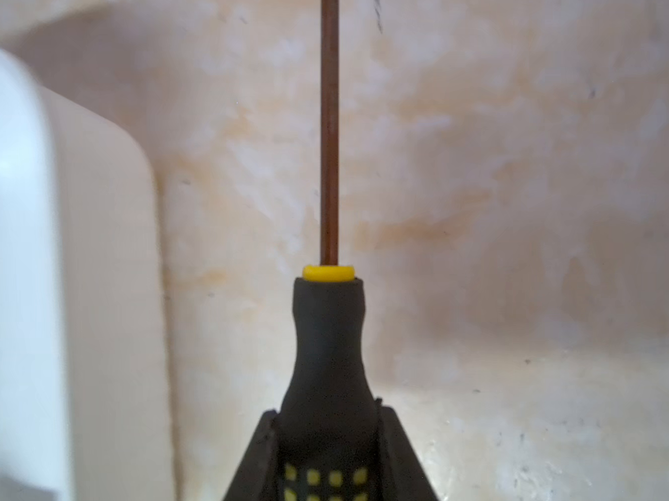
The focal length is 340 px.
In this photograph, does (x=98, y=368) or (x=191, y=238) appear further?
(x=191, y=238)

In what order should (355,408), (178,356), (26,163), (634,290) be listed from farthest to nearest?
1. (26,163)
2. (178,356)
3. (634,290)
4. (355,408)

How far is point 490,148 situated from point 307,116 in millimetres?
77

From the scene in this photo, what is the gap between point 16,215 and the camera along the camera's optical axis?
199mm

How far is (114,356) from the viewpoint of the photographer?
136 mm

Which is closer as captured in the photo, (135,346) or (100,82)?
(135,346)

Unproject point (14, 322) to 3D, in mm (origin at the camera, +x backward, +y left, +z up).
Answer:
(-201, 197, -41)

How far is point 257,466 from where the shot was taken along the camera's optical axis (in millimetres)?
67

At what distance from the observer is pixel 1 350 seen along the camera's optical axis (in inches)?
8.03

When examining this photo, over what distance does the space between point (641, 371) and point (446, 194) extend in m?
0.088

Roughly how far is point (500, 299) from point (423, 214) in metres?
0.043

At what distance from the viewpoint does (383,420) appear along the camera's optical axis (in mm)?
79

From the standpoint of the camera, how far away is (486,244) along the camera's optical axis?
13.3 cm

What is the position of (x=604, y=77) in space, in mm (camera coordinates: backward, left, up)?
(-121, -96, 58)

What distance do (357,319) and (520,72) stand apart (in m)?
0.111

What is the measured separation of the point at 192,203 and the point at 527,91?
153 millimetres

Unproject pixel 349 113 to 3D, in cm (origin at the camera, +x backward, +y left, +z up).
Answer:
(-14.5, -0.7, 5.6)

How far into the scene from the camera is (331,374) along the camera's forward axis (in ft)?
0.259

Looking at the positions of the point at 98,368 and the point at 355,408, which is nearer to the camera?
the point at 355,408

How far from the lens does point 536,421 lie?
0.130 metres

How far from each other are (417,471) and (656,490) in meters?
0.118

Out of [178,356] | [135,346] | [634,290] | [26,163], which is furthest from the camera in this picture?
[26,163]

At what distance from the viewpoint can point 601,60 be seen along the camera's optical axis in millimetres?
121
